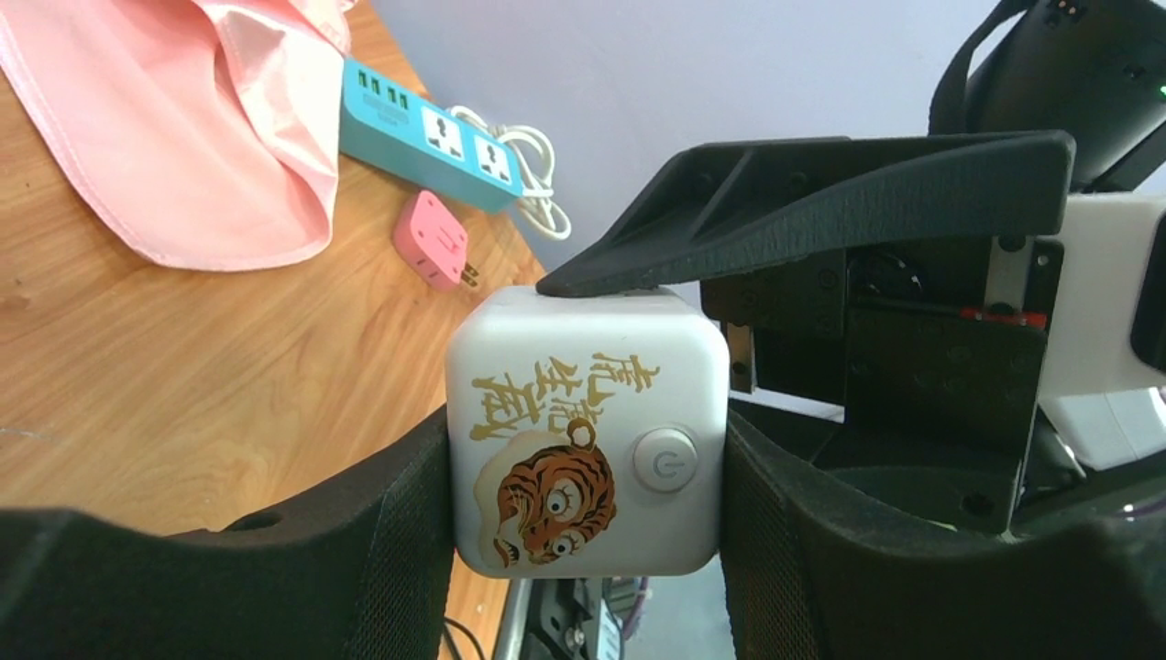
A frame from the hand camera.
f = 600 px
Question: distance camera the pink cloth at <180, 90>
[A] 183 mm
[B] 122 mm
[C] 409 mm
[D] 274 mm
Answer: D

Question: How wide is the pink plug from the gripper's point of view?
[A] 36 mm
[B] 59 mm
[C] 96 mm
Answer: B

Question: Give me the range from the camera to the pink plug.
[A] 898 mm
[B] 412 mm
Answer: B

